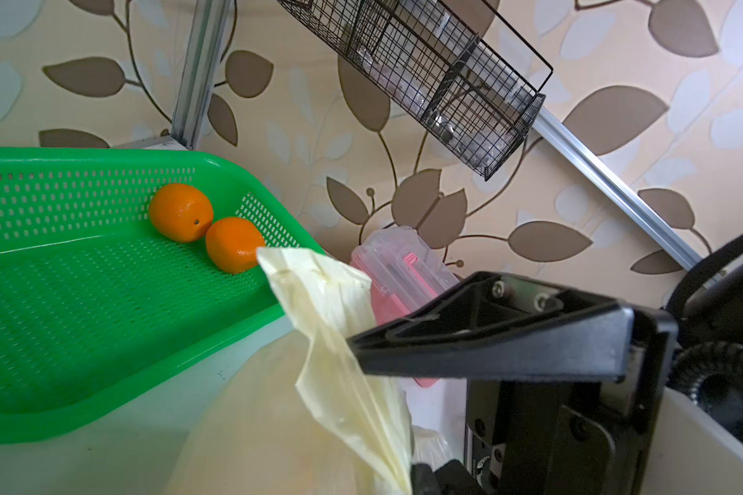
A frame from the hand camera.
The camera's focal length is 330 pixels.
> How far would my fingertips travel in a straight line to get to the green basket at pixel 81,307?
That's about 440 mm.
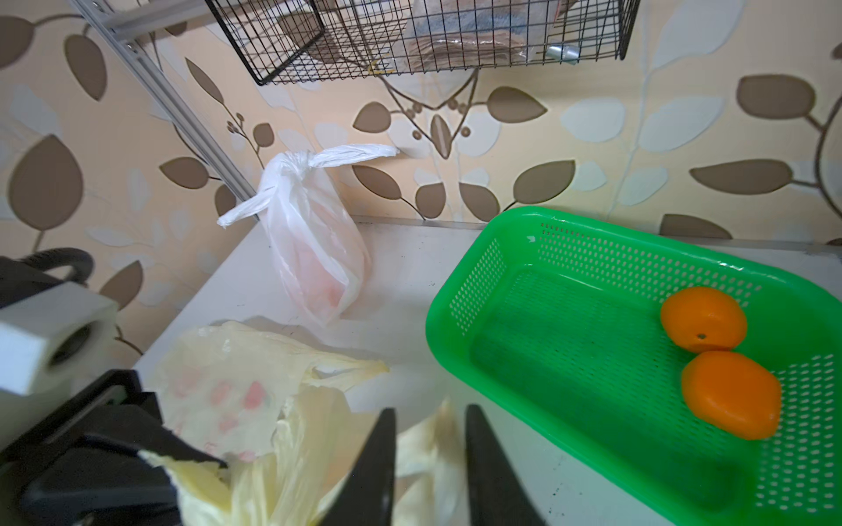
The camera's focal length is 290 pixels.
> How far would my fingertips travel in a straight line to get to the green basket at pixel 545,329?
That's about 376 mm.
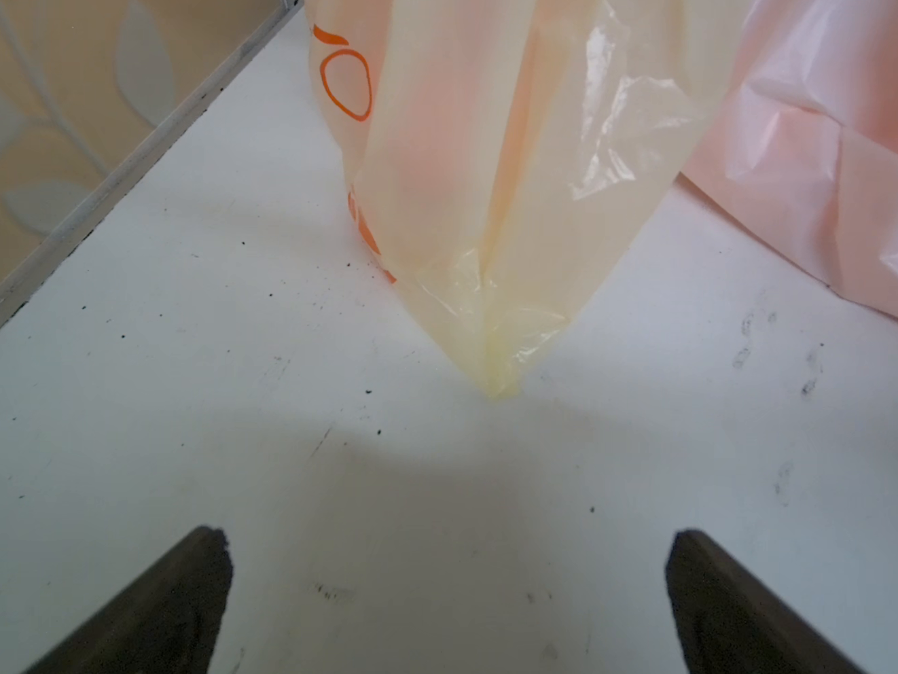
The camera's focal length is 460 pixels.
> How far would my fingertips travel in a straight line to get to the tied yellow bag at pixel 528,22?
That's about 119 mm.
